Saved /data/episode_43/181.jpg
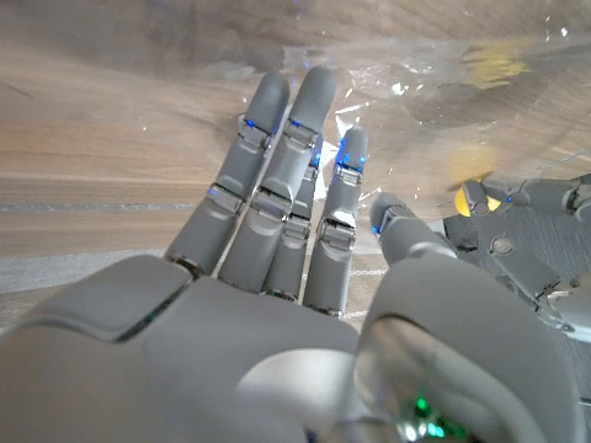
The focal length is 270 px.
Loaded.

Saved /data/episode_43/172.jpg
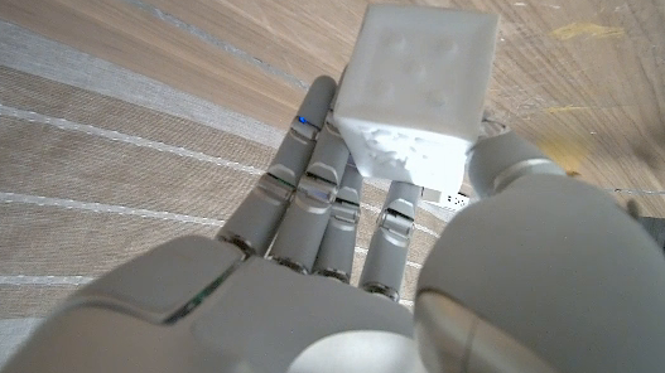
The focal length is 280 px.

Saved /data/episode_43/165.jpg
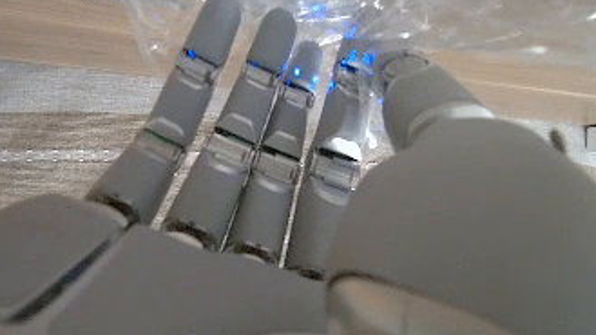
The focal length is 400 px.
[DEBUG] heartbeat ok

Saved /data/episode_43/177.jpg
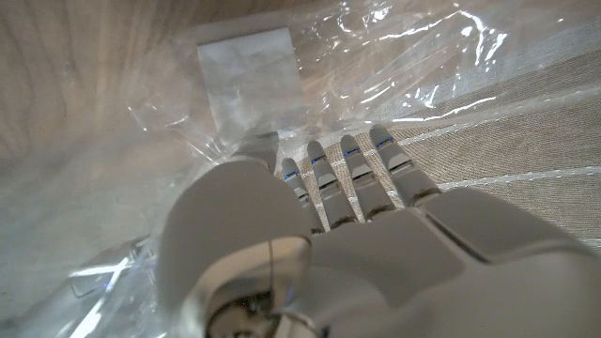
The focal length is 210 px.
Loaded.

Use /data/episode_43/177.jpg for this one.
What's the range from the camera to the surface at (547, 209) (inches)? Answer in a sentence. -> I'd say 13.3 inches.
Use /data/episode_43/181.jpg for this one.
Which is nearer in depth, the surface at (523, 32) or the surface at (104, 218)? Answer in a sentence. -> The surface at (523, 32) is nearer the lens.
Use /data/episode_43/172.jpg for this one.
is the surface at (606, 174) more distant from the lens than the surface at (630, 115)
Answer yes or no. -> Yes
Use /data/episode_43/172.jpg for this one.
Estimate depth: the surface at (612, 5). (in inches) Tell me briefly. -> Looks like 5.5 inches.
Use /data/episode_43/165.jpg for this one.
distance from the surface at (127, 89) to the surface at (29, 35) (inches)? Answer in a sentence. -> It's about 5.4 inches.
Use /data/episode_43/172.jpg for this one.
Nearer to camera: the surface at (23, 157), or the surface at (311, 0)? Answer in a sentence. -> The surface at (311, 0) is the nearer one.
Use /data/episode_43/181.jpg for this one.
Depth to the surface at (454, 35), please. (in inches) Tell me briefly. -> 6.2 inches or so.
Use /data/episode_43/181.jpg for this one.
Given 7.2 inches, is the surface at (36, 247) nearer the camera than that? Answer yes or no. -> No
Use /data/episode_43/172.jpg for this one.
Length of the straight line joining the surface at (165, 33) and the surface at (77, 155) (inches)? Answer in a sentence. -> The distance is about 9.7 inches.
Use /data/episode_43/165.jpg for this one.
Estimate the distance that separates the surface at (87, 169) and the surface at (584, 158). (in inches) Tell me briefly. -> Close to 32.5 inches.
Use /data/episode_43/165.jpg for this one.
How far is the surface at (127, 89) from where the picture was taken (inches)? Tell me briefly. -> 20.0 inches, roughly.
